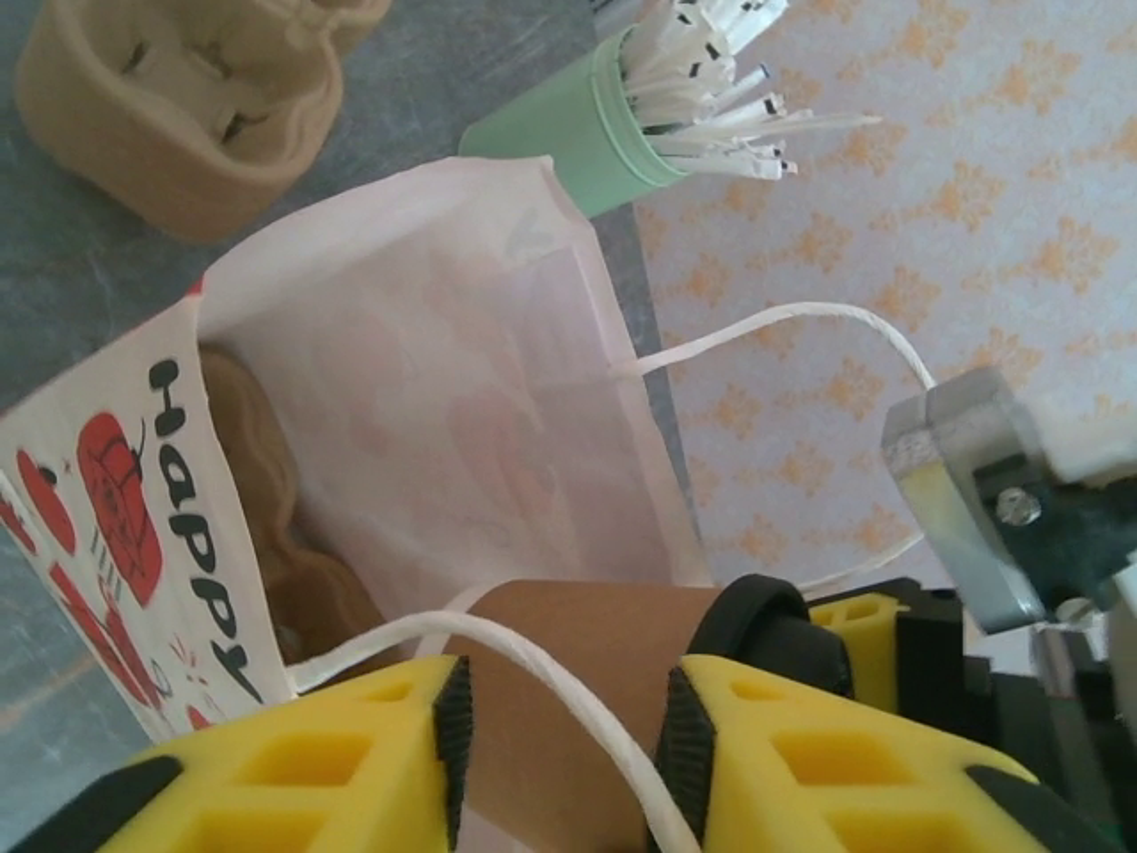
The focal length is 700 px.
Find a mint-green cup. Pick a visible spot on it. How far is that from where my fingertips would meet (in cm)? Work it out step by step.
Where the fingertips would meet: pixel (568, 686), depth ≈ 9.4 cm
Mint-green cup: pixel (574, 119), depth ≈ 46.0 cm
Ahead = object depth − fingertip depth = 46.0 − 9.4 = 36.6 cm
Right of the fingertips ≈ 0.9 cm
Down from the fingertips ≈ -23.8 cm
Distance = √(ahead² + right² + down²) = √(36.6² + 0.9² + (-23.8)²) = 43.7 cm
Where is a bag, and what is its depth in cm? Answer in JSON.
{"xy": [429, 329], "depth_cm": 25.5}
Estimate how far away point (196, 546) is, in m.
0.13
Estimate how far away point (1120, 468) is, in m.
0.10
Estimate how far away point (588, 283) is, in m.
0.21
